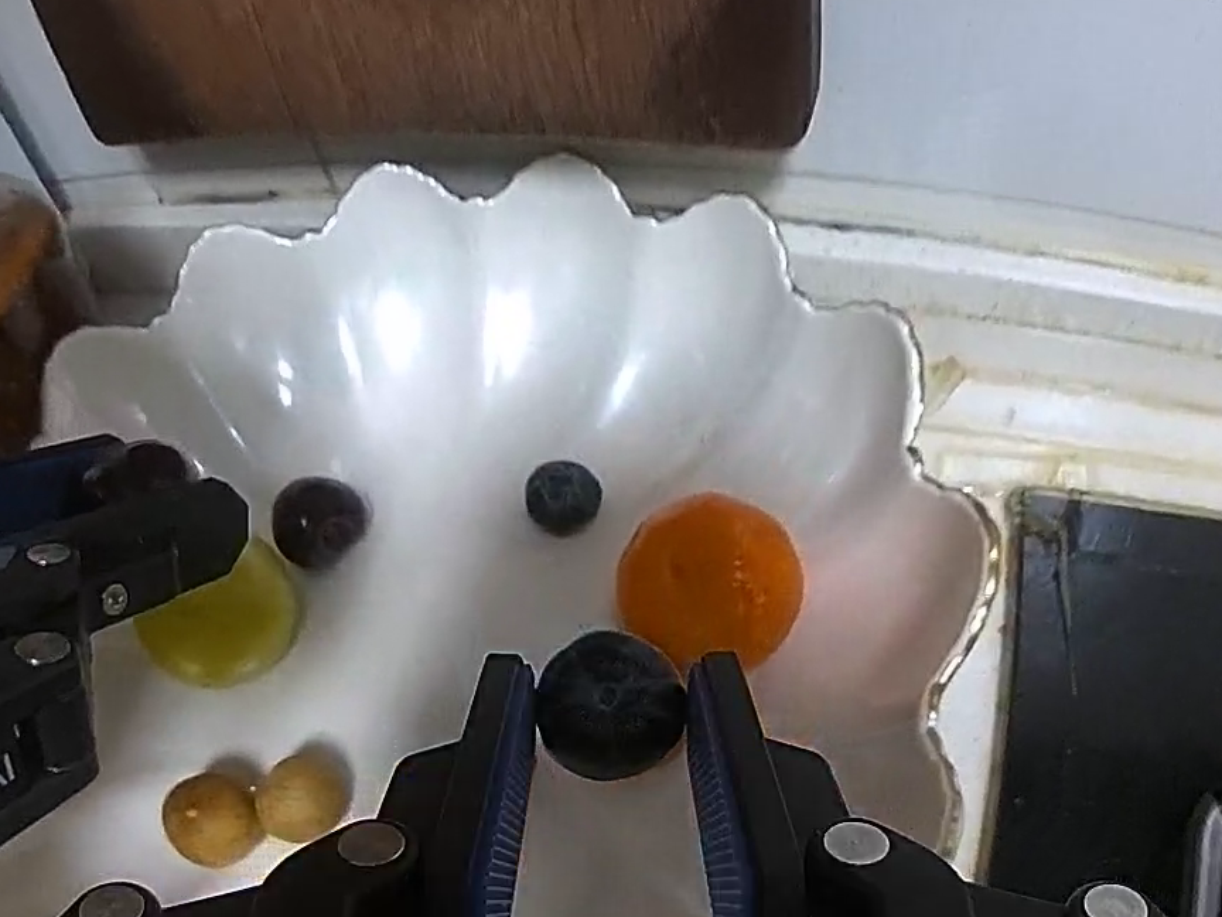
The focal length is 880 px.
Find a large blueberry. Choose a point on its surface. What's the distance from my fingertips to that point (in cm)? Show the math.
Where the fingertips would meet: at (615, 682), depth ≈ 12.9 cm
Large blueberry: at (607, 702), depth ≈ 11.9 cm
Ahead = object depth - fingertip depth = 11.9 - 12.9 = -1.0 cm
Right of the fingertips ≈ -0.1 cm
Down from the fingertips ≈ 0.0 cm
Straight-line distance = √(ahead² + right² + down²) = √((-1.0)² + (-0.1)² + 0.0²) = 1.0 cm
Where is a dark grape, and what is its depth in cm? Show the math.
Position in the image: (321, 521)
Edges: (284, 486), (349, 551)
Apparent size = √((349 - 284)² + (551 - 486)²) = 92 px
Actual size ≈ 2.7 cm
Depth = focal length × actual size / apparent size = 880 × 2.7 / 92 = 25.8 cm
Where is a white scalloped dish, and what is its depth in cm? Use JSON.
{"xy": [540, 320], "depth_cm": 27.8}
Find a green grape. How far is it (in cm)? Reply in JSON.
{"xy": [218, 620], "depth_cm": 21.3}
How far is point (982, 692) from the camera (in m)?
0.209
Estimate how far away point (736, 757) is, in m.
0.094
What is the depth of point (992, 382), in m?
0.269
